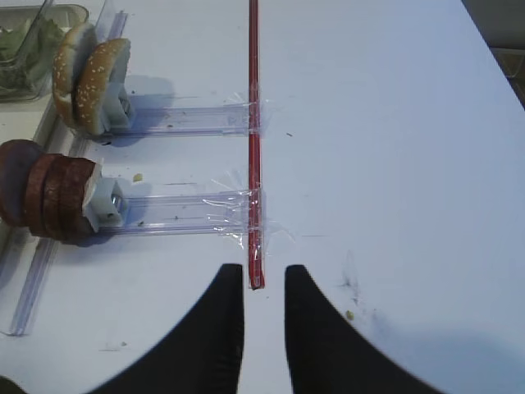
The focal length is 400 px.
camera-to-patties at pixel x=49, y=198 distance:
27.8 centimeters
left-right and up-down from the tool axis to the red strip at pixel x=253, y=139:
0.9 centimeters left, 2.7 centimeters down
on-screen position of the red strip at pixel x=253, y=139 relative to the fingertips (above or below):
above
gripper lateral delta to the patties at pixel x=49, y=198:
14.7 centimeters left
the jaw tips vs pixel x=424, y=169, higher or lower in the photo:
lower
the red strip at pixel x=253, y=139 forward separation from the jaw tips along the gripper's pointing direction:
27.2 centimeters
